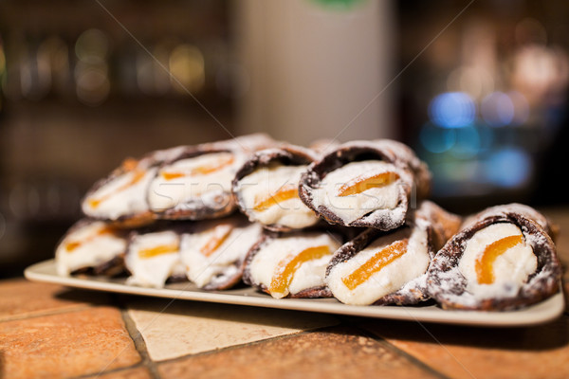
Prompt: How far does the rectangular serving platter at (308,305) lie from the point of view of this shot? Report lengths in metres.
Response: That's 0.414 m.

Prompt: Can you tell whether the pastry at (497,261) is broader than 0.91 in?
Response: Yep.

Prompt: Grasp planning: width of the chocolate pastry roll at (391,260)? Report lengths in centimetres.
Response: Around 4.7 cm, I'd say.

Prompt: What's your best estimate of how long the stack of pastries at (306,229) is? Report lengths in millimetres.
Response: Best guess, 276 mm.

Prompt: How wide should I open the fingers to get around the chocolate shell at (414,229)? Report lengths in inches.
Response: 2.0 in, roughly.

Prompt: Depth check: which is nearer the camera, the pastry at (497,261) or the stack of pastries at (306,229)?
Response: The pastry.

